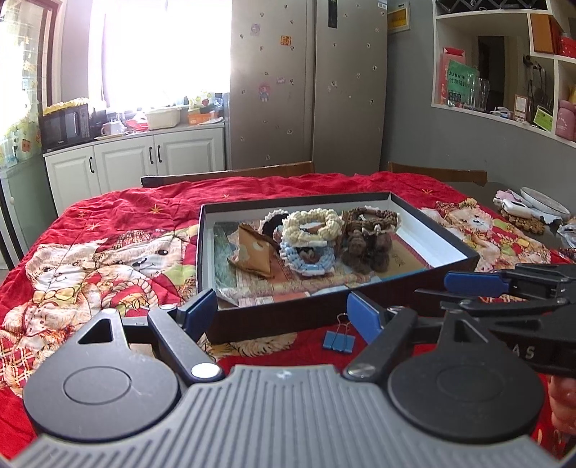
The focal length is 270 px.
**Question:** Given the spot at (421, 208) and the spot at (102, 174), return the one farther from the camera. Tell me briefly.
**Answer:** The spot at (102, 174), I'd say.

**Question:** is the spot at (369, 142) further away than 60 centimeters from cam
**Answer:** yes

**Question:** how far away is the spot at (429, 163) from the camera in this shot
(Unit: centimetres) Tell me briefly.
**Answer:** 125.7 centimeters or so.

**Question:** Tell me how far it is between the spot at (385, 22) and the spot at (421, 208). (Unit: centimetres) Tell me briefly.
**Answer:** Around 142.7 centimeters, point to point.

